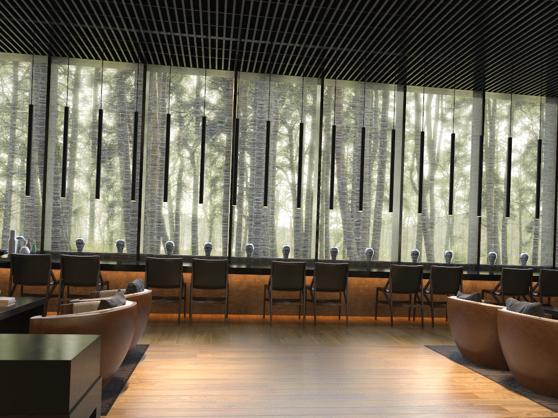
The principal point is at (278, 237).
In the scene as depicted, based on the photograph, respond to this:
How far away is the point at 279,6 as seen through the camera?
6.33 metres

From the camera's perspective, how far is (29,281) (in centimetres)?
590

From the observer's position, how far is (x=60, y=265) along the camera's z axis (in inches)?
249

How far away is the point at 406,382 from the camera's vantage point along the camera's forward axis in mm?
3807

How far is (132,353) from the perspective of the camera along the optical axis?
4422mm

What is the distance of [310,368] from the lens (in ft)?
13.6

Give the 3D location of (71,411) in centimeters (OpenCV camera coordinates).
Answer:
(-93, 78, 217)

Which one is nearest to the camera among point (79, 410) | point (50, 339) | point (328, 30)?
point (79, 410)

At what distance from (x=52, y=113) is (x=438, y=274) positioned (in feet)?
21.5

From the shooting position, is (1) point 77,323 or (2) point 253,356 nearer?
(1) point 77,323

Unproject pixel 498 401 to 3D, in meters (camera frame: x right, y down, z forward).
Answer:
(1.56, 1.16, 3.43)

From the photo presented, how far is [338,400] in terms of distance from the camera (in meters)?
3.33

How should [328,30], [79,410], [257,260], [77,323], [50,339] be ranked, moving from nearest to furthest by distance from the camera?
[79,410], [50,339], [77,323], [328,30], [257,260]

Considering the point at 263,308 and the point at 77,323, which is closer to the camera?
the point at 77,323

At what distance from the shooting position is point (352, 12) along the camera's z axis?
593cm

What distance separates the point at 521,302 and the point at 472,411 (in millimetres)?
1023

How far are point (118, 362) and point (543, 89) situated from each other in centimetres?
857

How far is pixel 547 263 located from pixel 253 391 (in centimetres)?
761

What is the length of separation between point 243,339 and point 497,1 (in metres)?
4.81

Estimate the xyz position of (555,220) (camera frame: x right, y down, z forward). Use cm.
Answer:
(512, -32, 895)

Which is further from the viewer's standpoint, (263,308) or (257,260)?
(257,260)

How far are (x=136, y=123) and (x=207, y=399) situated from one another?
15.5 ft

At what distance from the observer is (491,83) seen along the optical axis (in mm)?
8371
